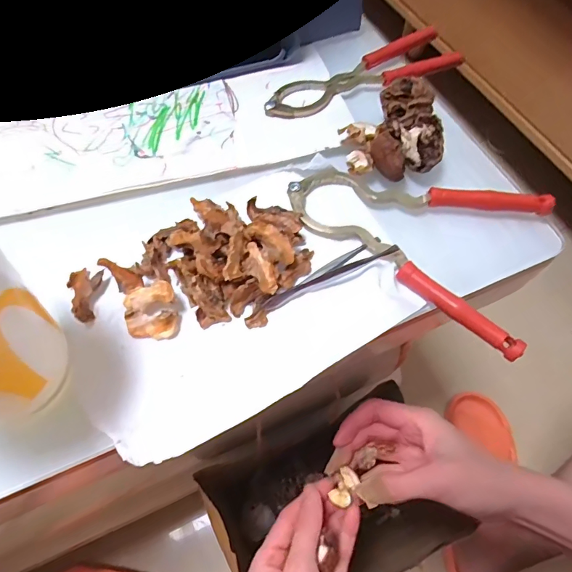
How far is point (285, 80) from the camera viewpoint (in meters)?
0.316

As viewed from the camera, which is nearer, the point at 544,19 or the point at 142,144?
the point at 142,144

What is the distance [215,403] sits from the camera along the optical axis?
0.206 meters

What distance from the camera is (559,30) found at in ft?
2.356

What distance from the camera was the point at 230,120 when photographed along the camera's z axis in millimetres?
295

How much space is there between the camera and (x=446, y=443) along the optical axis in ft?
0.949

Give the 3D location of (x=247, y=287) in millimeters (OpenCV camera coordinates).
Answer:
(-21, 1, 224)

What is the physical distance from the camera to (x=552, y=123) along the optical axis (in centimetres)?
77.3

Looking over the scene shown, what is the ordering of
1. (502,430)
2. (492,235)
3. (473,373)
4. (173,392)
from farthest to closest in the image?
(473,373)
(502,430)
(492,235)
(173,392)

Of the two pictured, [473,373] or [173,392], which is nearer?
[173,392]

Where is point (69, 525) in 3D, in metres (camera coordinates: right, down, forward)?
(-0.293, 0.324, 0.560)

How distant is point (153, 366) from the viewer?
0.698 feet

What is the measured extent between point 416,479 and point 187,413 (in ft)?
0.543

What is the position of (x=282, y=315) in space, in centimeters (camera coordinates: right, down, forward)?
(-0.2, 1.6, 22.8)

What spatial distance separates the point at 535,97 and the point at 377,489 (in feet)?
2.663

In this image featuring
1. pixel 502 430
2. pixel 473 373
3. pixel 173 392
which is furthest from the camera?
pixel 473 373

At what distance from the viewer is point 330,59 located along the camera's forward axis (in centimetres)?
32.6

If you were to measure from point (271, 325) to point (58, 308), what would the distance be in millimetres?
115

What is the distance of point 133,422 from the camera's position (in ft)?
0.644

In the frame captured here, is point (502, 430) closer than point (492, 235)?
No

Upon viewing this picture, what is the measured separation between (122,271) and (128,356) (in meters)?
0.045

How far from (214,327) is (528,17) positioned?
2.973 feet

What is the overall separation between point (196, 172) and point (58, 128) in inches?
4.24
